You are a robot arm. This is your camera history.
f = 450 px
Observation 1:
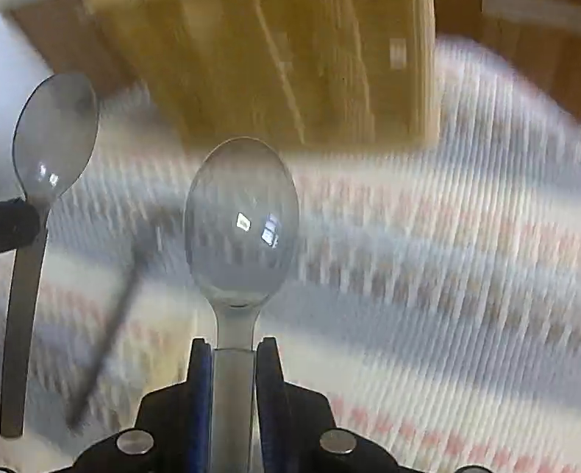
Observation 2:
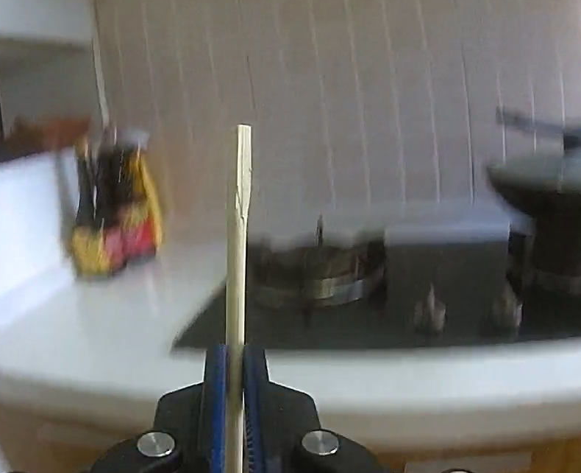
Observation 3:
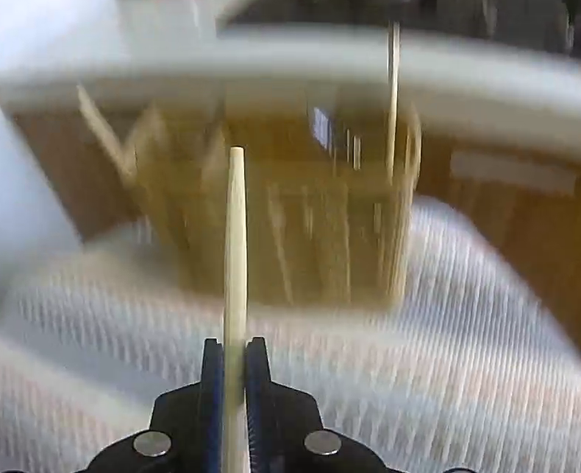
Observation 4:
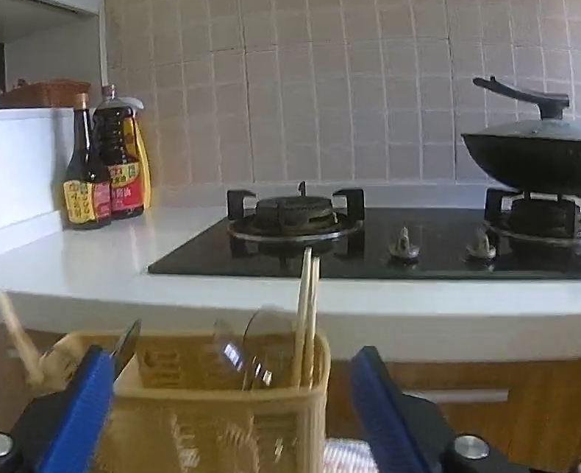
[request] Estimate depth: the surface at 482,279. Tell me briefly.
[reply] The camera is 48.3 cm from the surface at 482,279.
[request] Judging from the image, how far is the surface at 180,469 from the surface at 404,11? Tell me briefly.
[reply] Roughly 95.2 cm.
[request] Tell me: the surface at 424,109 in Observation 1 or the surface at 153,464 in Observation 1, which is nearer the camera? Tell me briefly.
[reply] The surface at 153,464 in Observation 1.
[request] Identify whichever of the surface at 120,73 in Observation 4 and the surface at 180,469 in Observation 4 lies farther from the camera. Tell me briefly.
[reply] That's the surface at 120,73 in Observation 4.
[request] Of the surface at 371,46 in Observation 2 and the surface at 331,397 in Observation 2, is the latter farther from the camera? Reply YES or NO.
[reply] NO
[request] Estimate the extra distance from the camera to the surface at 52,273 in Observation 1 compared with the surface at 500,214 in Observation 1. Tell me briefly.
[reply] The surface at 52,273 in Observation 1 is 5.6 cm farther back.
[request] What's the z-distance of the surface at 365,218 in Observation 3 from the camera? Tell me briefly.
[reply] The camera is 25.5 cm from the surface at 365,218 in Observation 3.
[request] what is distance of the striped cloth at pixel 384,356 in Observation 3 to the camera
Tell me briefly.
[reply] Approximately 31.7 cm.
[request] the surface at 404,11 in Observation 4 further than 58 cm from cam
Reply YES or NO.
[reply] YES
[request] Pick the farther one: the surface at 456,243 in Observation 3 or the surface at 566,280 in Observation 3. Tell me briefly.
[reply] I think the surface at 566,280 in Observation 3.
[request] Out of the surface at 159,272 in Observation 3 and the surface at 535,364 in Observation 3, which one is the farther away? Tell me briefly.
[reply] The surface at 159,272 in Observation 3 is farther.
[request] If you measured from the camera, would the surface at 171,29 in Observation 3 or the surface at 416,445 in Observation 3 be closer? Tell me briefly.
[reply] It looks like the surface at 416,445 in Observation 3 is nearer.
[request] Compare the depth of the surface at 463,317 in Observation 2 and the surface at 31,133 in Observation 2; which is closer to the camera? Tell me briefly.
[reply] The surface at 463,317 in Observation 2 is closest.
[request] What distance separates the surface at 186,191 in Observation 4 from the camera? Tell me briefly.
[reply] Estimated at 105.5 cm.
